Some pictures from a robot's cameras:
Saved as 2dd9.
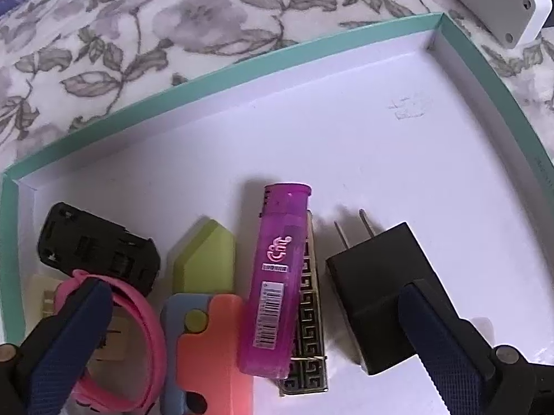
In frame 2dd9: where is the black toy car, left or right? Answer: Left.
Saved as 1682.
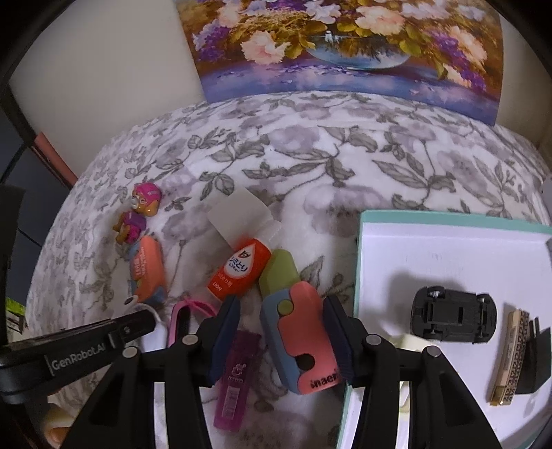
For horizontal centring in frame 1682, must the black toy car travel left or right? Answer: Left.
